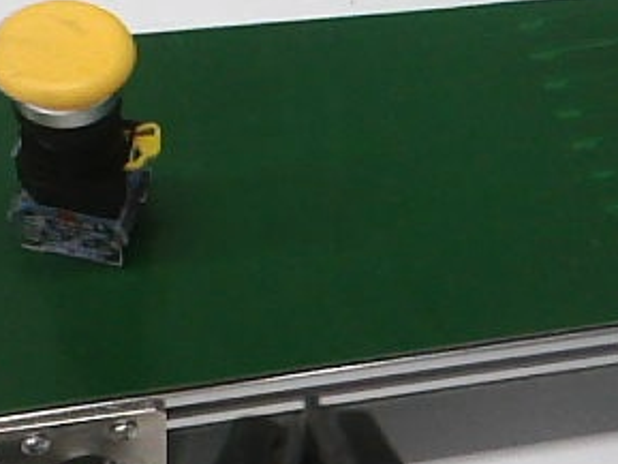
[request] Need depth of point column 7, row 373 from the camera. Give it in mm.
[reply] 300
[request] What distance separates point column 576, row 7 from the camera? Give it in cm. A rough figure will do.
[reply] 42
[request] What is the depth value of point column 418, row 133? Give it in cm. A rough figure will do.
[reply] 37
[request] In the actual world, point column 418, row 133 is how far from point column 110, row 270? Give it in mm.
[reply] 120
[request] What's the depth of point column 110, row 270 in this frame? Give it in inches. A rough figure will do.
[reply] 13
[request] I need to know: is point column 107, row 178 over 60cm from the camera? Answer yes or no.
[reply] No.
